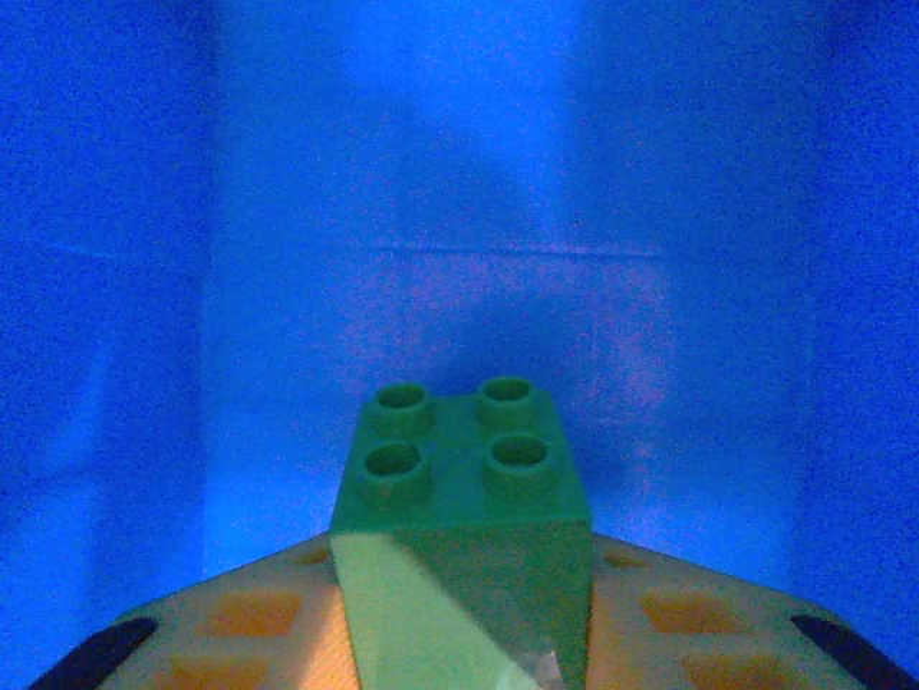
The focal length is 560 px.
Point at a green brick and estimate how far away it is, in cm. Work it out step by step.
Pixel: (461, 531)
Endpoints: (330, 533), (590, 533)
Size in pixels = 590 - 330 = 260 px
Real size: about 3.1 cm
Distance = focal length * real size / size in pixels = 560 * 3.1 / 260 = 6.7 cm
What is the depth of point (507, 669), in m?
0.075
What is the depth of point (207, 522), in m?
0.122
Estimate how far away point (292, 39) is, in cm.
12.0
